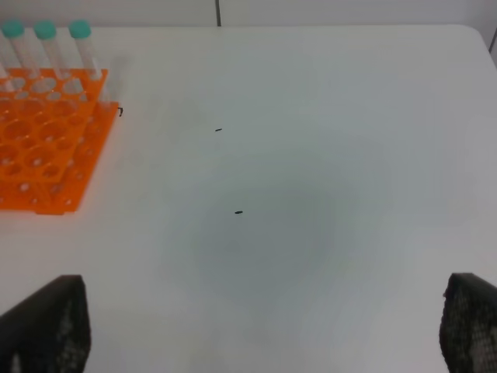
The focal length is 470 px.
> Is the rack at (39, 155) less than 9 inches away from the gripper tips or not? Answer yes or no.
No.
